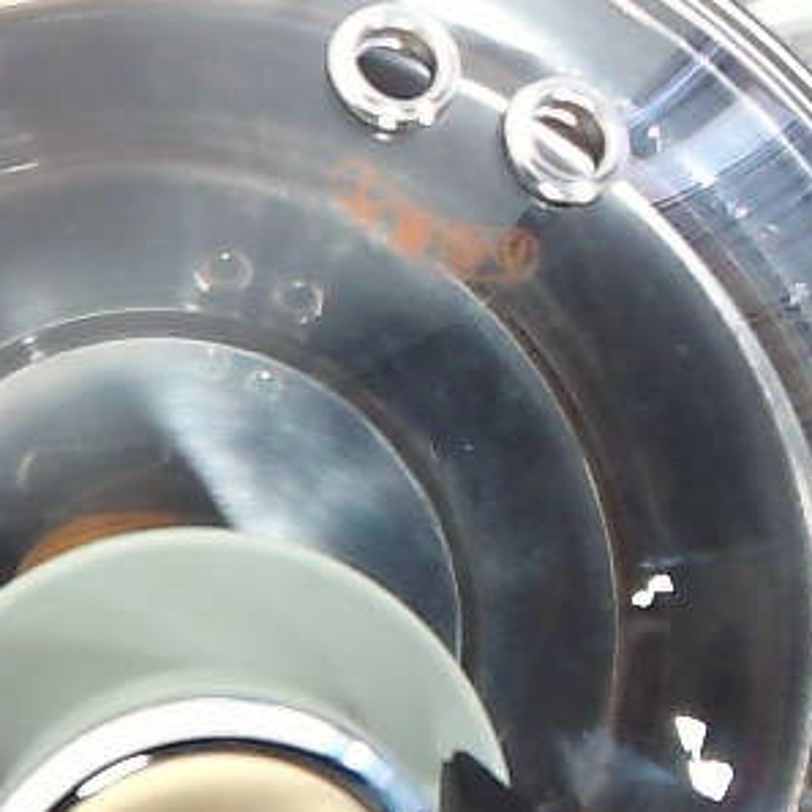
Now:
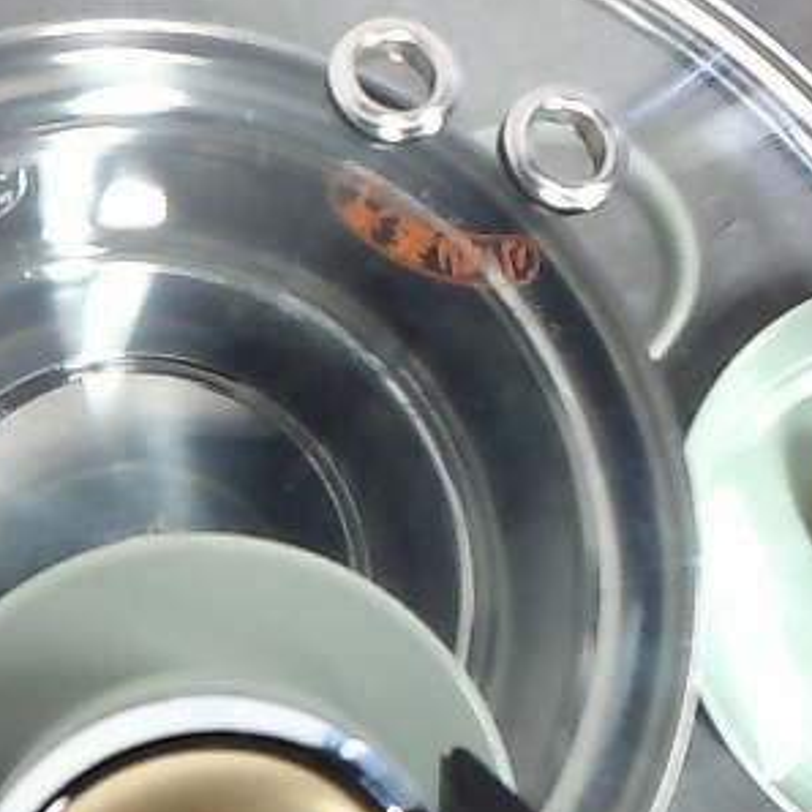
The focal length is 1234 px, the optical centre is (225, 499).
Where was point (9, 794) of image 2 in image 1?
moved
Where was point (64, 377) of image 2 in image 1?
[57, 335]
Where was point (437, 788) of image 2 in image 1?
on the gripper
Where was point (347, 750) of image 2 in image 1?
moved
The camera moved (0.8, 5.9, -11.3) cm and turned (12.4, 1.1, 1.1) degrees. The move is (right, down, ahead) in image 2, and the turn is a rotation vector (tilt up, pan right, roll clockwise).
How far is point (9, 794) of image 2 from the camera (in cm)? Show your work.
Match in image 1: it moved, so can't triangulate
Estimated depth: about 10.6 cm
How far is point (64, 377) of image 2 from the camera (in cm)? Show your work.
Match in image 1: (57, 335)
Lens distortion: small
Without the rotation = (57, 335) rotated by (-12.4, -1.1, -1.1) degrees = (33, 607)
Parallax in y = 607 - 377 = 230 px
Pixels from centre = 607 - 499 = 108 px
Depth = (focal length * move down - pixels from centre * move ahead) / parallax = (1234 * 5.9 - 108 * (-11.3)) / 230 = (7280.6 - (-1220.4)) / 230 = 8501 / 230 = 37.0 cm
